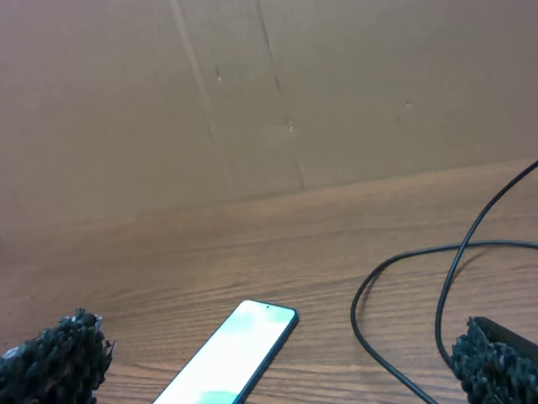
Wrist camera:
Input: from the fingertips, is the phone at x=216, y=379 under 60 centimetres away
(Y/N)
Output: Y
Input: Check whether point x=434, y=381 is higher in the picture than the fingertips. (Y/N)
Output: N
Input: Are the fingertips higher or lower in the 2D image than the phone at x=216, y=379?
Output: higher
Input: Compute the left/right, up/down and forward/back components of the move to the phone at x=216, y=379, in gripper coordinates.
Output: left 6.4 centimetres, down 20.3 centimetres, forward 15.0 centimetres
